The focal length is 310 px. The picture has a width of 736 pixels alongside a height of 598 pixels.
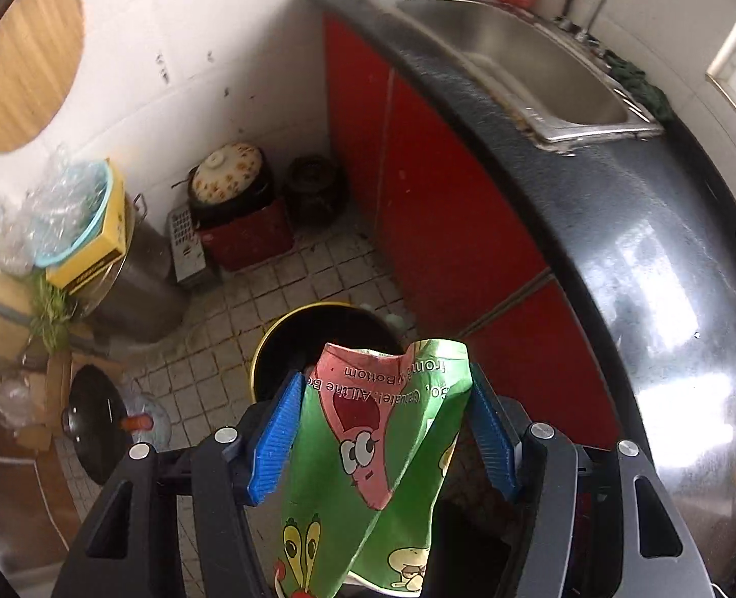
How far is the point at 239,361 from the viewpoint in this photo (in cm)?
94.3

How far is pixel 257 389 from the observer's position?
1.434 ft

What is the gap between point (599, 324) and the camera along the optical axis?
20.4 cm

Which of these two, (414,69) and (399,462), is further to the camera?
(414,69)

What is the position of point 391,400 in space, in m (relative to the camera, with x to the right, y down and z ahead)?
(0.007, 0.032, 0.094)

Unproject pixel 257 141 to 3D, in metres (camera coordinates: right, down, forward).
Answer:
(-0.364, -0.508, 0.883)

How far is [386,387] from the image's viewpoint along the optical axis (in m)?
0.099

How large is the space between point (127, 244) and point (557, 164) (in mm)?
895

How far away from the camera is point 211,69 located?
573mm

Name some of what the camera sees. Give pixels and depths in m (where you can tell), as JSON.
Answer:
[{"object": "steel pot", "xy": [140, 274], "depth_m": 0.709}, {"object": "clay pot", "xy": [231, 178], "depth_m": 0.750}, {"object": "green cartoon snack bag", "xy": [379, 467], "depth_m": 0.083}, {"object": "black pan", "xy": [93, 422]}]

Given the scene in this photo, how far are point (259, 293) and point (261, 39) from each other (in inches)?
31.28

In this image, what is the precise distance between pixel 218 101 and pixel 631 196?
3.114 ft

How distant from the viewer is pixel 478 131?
0.849 feet

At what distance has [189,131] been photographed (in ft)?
2.361

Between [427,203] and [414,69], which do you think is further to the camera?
[427,203]

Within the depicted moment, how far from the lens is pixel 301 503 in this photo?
9.8cm

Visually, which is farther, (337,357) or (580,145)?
(580,145)

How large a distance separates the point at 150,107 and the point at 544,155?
2.979 feet
